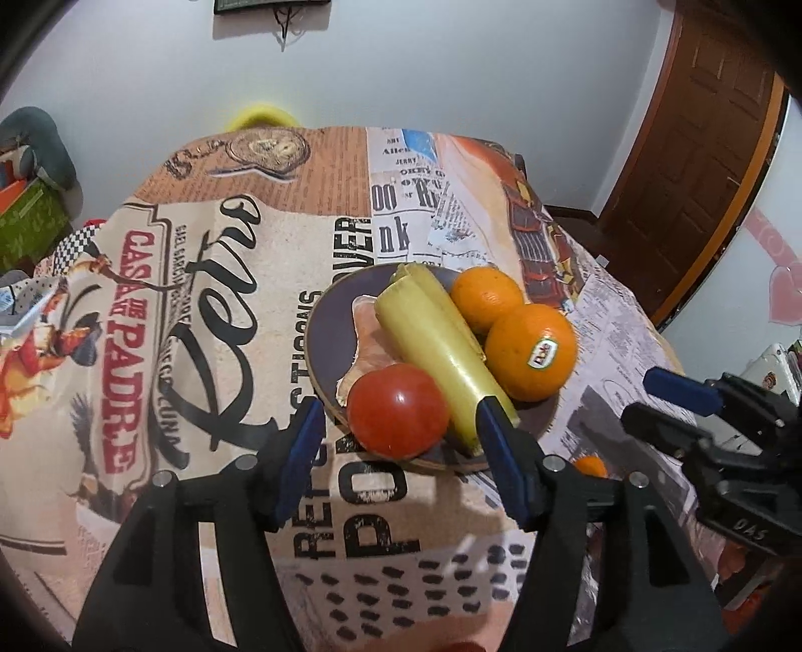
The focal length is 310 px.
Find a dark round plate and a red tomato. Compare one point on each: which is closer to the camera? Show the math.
Dark round plate: at (330, 342), depth ≈ 20.3 cm
Red tomato: at (396, 411), depth ≈ 13.2 cm
Depths: 13.2 < 20.3
Answer: red tomato
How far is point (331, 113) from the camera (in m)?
0.958
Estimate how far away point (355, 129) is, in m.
0.467
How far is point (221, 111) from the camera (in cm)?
77.8
